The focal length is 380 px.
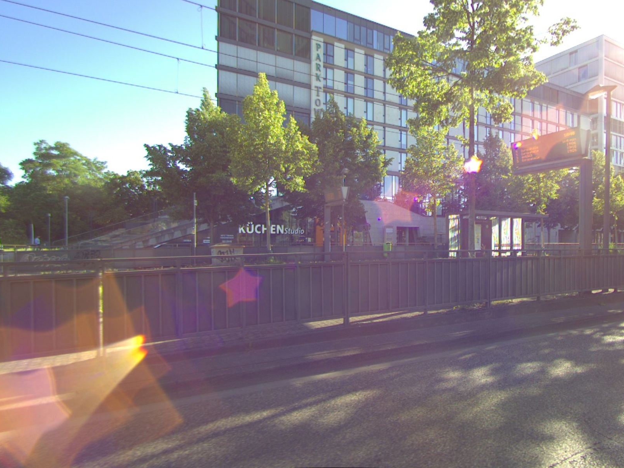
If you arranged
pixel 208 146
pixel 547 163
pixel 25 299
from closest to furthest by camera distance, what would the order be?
pixel 25 299
pixel 547 163
pixel 208 146

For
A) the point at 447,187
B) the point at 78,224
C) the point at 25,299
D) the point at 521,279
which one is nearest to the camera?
the point at 25,299

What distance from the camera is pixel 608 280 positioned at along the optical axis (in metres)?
8.17

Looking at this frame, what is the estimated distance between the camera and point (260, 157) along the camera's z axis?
18.8 metres

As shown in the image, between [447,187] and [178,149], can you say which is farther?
[178,149]

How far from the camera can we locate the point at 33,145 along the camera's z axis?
6126cm

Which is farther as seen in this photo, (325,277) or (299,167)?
(299,167)

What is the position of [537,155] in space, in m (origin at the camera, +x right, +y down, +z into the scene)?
(5.37, -1.80, 8.78)

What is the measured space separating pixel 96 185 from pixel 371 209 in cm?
4287

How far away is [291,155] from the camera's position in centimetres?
1672

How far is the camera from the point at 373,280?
5.40m

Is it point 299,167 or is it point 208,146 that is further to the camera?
point 208,146

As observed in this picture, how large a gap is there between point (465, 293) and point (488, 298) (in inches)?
29.7

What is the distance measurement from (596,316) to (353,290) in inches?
193

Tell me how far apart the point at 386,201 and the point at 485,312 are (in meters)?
45.2

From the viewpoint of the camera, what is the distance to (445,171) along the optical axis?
2157 centimetres

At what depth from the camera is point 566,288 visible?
7443 millimetres

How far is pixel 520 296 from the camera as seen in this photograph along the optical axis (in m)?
6.99

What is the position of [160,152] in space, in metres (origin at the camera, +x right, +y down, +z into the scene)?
(-9.94, -5.20, 26.23)

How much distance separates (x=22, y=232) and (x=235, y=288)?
6255 cm

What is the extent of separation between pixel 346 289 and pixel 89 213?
62.7 meters

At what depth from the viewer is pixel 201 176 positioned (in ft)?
83.5

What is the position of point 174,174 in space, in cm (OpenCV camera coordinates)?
(-869, -362, 2511)
